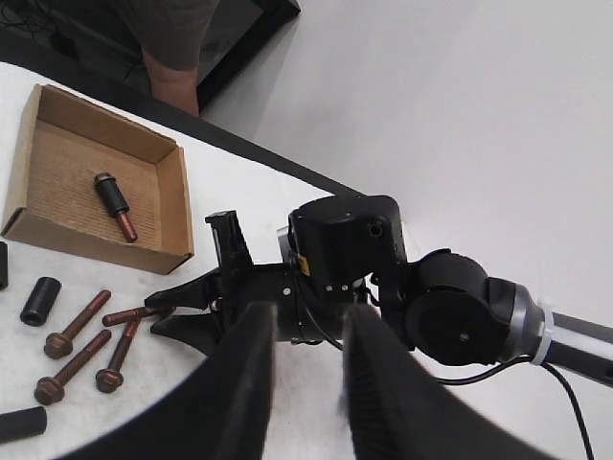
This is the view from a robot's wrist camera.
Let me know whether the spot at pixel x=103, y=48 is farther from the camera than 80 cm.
yes
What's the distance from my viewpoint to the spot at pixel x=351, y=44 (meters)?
about 1.273 m
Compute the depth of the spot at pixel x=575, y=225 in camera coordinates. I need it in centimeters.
about 79.1 cm
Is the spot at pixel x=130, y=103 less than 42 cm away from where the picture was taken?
no
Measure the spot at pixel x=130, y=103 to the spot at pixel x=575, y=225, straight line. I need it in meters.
about 0.710 m
